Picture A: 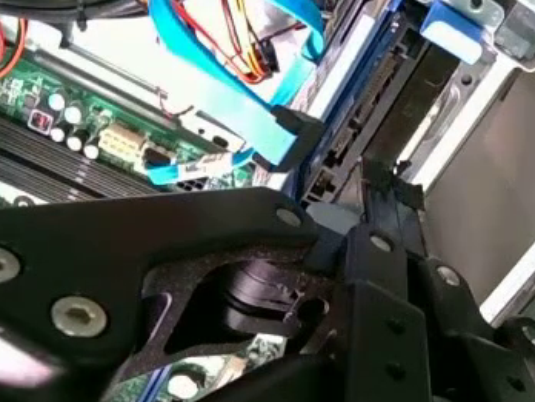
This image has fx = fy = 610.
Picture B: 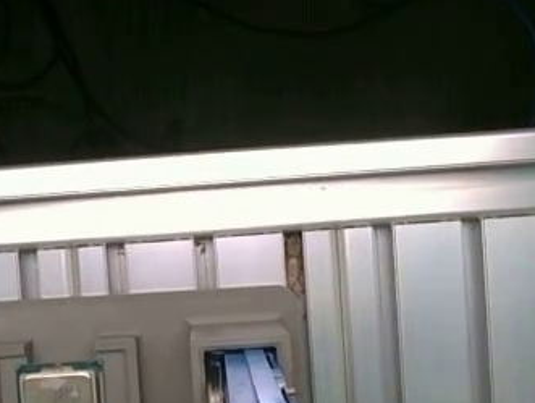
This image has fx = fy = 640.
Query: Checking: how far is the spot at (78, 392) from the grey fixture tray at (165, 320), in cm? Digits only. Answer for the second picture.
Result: 4.7
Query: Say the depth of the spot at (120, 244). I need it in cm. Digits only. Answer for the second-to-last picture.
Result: 8.8
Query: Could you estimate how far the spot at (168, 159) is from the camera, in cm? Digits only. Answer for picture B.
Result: 28.4
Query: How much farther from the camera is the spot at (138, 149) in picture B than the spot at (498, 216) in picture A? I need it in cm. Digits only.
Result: 83.6
